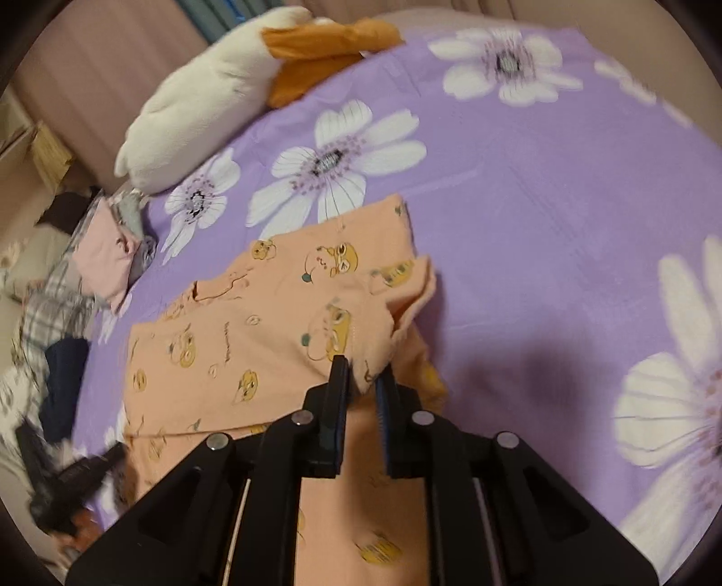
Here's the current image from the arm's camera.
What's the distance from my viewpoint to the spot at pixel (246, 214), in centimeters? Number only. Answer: 33.1
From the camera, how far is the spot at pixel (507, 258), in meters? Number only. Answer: 0.154
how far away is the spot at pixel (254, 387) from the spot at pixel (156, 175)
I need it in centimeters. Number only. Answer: 52.0
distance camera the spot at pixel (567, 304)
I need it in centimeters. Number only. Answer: 12.3
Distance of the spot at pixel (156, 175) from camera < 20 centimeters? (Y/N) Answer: N
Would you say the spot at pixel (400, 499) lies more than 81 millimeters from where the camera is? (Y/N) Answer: Y
